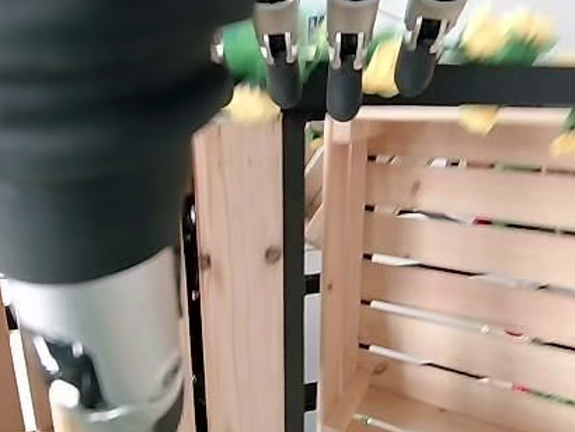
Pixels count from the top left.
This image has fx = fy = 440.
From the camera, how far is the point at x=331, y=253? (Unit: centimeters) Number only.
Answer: 51.9
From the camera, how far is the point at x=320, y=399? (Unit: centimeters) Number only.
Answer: 51.6
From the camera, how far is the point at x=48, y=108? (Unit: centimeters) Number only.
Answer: 5.0
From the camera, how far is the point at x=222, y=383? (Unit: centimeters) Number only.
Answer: 20.0
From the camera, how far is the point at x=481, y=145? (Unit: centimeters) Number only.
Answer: 53.3
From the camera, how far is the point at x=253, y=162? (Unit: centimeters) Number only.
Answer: 19.3
